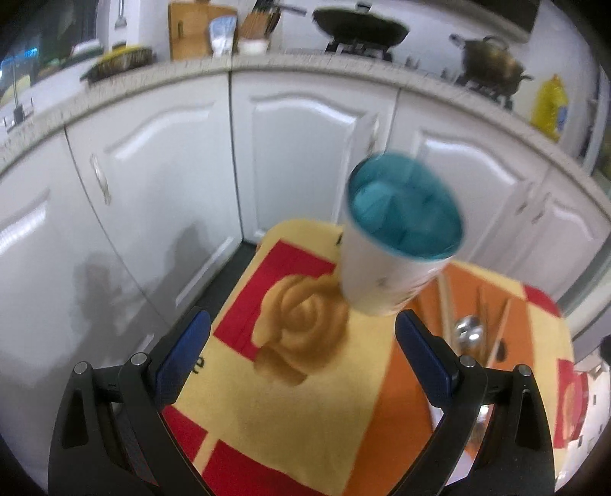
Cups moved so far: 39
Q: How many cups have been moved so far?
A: 39 cups
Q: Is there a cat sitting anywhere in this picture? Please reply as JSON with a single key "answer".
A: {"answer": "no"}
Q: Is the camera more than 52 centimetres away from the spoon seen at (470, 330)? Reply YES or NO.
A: NO.
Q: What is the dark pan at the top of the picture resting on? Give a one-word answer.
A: Stove
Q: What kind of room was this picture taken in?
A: A kitchen
